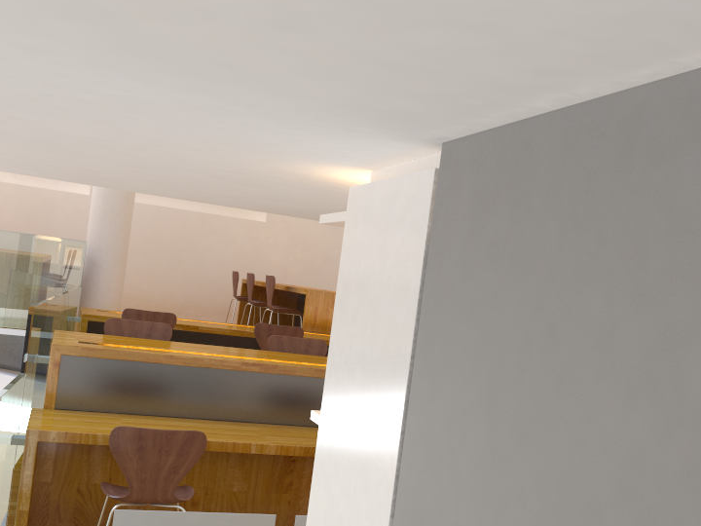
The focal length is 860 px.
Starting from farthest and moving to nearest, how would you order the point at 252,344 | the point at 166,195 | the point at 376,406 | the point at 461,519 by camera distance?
1. the point at 252,344
2. the point at 166,195
3. the point at 376,406
4. the point at 461,519

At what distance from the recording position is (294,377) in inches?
178

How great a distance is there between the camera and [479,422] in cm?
85

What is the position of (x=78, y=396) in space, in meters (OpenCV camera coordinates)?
(-1.31, 0.65, 4.21)

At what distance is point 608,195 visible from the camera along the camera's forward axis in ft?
2.27

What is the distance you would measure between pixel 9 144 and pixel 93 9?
110 centimetres

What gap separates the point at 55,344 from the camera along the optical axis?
4.16m

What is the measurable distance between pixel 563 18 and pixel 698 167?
0.15 meters

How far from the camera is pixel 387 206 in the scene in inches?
47.2

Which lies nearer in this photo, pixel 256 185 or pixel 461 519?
pixel 461 519

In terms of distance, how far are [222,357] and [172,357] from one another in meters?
0.27

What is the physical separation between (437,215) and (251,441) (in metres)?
3.10

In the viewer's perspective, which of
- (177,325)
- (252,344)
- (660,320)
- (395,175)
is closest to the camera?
(660,320)

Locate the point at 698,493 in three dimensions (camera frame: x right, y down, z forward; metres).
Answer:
(0.23, 0.15, 0.55)

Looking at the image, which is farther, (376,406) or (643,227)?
(376,406)

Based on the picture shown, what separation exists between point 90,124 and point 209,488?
3.37 m

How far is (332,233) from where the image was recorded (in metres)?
11.7

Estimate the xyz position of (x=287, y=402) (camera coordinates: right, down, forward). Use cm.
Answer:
(-33, 73, 452)

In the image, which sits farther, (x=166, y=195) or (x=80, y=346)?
(x=80, y=346)

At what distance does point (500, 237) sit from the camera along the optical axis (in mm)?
861

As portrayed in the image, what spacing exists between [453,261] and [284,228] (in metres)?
10.6

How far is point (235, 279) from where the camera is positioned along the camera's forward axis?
10.3 m

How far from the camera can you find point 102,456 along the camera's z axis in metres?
4.19
